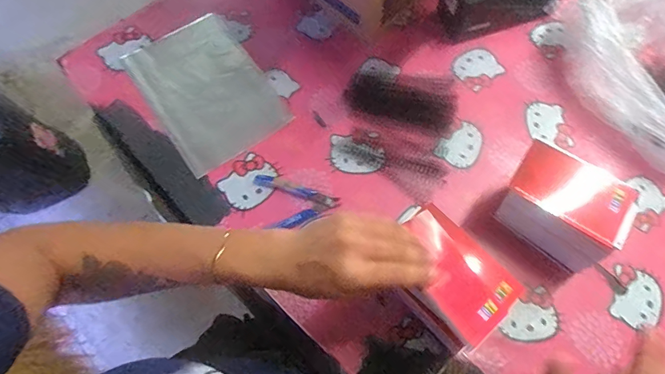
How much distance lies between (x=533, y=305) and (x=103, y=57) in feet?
2.498

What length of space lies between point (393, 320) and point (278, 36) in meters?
0.493

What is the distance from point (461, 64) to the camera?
68.3 cm

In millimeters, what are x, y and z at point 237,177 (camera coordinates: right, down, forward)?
(-134, -15, 632)

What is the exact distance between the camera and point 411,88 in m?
0.671

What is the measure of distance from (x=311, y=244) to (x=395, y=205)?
0.826ft

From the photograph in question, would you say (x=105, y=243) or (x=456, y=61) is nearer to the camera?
(x=105, y=243)

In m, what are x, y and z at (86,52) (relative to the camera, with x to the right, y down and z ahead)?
(-0.398, -0.221, 0.737)

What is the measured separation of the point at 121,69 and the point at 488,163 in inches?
23.47

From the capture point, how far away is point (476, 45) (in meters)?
0.690

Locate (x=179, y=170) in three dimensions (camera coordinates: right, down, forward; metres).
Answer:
(-0.223, -0.025, 0.658)

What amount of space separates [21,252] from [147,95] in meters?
0.374

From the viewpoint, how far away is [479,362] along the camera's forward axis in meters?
0.527

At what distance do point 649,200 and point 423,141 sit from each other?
34.6cm

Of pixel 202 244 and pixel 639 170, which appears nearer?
pixel 202 244

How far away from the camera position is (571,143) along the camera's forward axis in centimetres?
62.7

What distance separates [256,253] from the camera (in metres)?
0.401

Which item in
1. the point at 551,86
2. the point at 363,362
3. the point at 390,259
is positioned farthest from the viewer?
the point at 551,86

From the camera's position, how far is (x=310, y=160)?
2.091 ft

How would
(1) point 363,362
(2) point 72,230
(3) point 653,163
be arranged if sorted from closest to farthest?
(2) point 72,230 < (1) point 363,362 < (3) point 653,163

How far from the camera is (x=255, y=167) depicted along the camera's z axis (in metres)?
0.635

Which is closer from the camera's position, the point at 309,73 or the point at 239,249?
the point at 239,249

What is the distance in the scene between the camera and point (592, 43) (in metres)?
0.584
